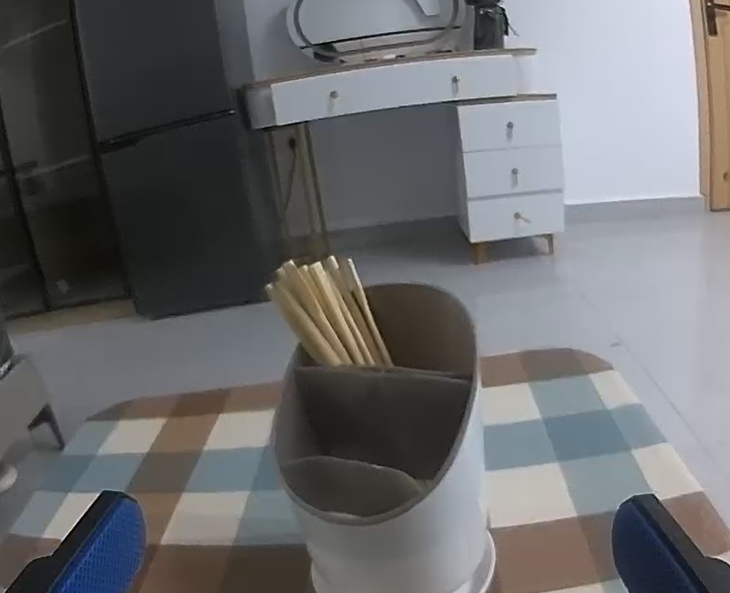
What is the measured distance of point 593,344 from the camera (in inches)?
50.68

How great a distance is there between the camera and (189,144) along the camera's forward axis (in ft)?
5.507

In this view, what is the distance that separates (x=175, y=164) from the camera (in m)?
1.699

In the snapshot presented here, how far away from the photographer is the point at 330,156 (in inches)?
87.86

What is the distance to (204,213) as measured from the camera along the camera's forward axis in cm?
176.4

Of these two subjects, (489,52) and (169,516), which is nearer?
(169,516)

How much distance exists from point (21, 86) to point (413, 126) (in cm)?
152.8

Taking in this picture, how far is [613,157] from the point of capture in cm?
219.9

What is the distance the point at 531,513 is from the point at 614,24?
2.264 metres

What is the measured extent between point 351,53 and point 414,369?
1.984 metres

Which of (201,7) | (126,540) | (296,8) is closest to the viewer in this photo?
(126,540)

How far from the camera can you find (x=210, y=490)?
1.459 ft

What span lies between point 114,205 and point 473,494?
1.767 meters

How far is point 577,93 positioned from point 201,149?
1.492 meters

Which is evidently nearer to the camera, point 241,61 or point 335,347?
point 335,347

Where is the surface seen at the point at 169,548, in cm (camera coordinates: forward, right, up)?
(38.1, -15.2, -19.1)

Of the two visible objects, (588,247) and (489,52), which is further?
(588,247)

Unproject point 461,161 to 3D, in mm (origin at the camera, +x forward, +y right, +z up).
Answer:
(1813, 317, 449)

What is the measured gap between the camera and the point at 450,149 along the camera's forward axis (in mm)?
2034

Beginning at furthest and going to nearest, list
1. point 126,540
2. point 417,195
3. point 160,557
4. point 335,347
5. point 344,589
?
point 417,195
point 160,557
point 335,347
point 344,589
point 126,540

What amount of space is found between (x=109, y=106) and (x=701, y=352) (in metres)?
1.846

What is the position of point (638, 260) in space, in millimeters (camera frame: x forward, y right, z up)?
(1773, 937, 136)

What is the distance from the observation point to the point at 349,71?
5.380 ft
